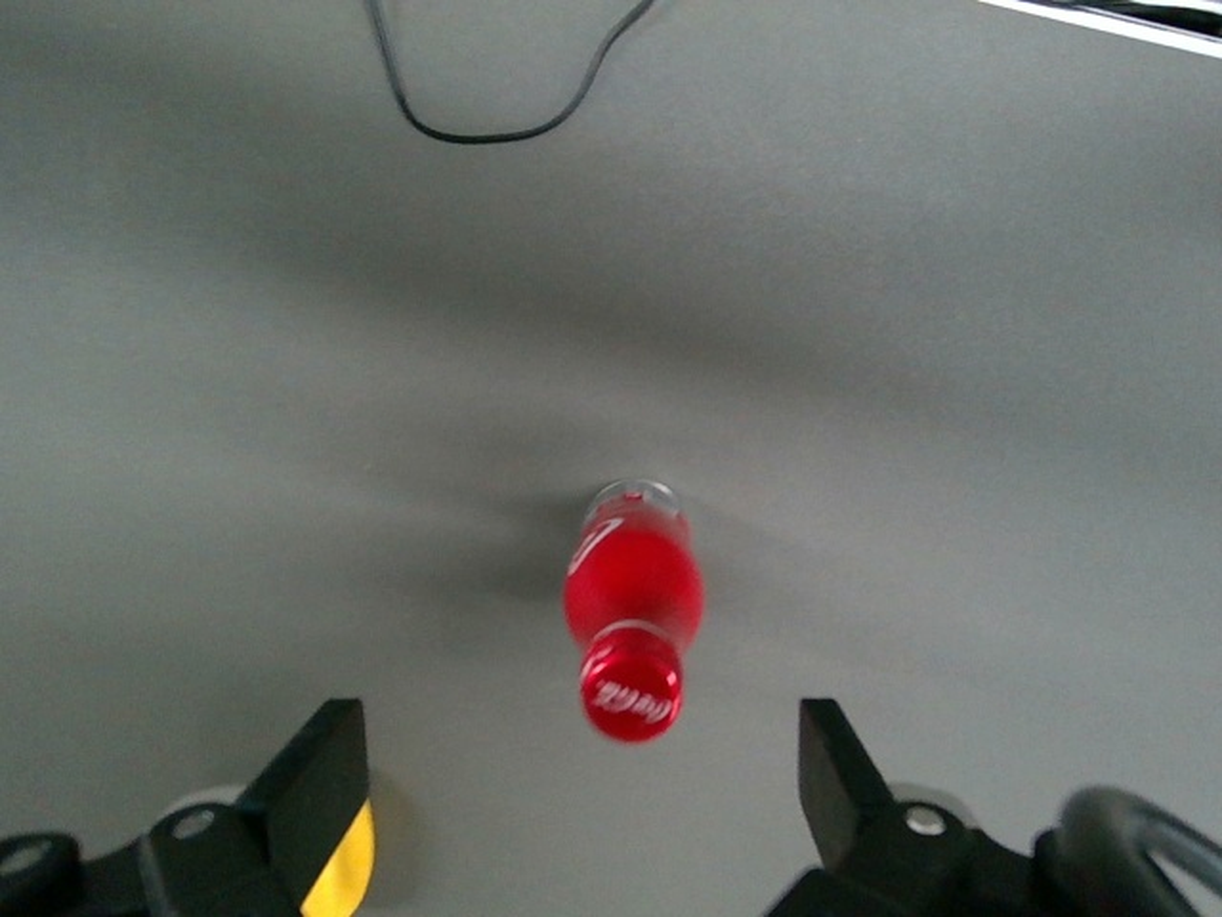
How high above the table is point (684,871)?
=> About 0.0 cm
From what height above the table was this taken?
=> About 36.4 cm
